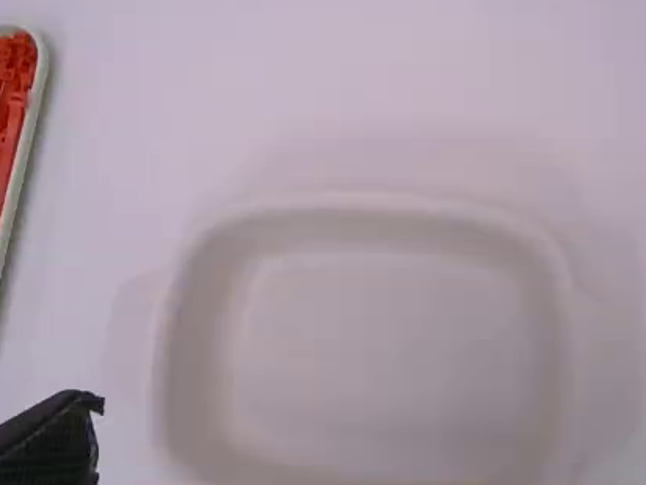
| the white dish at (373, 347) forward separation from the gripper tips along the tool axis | 171 millimetres |
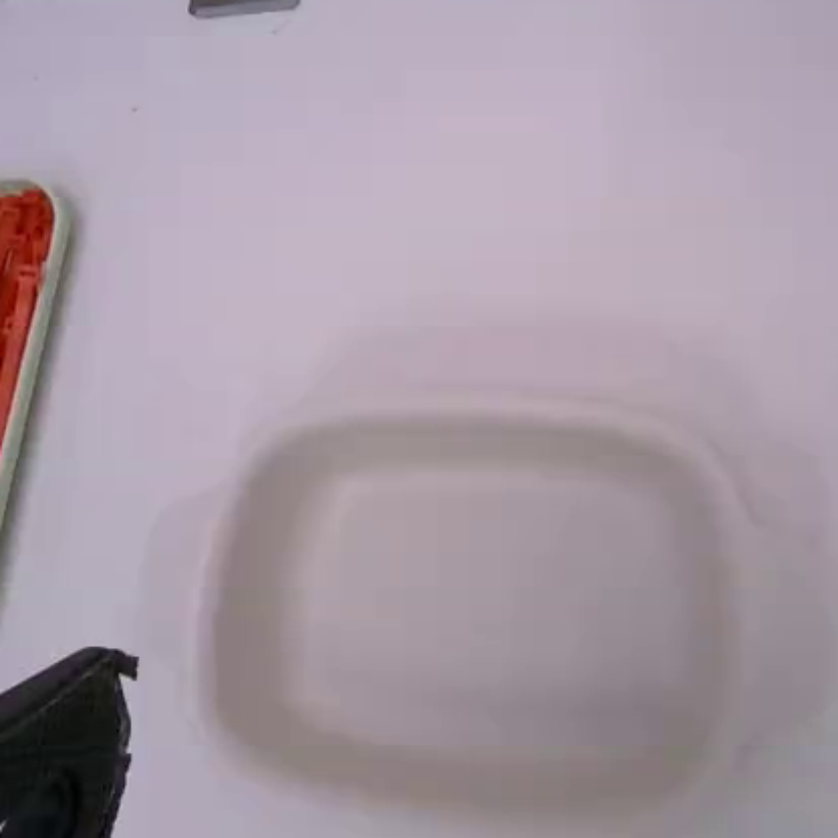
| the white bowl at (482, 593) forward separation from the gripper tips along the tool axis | 171 millimetres |
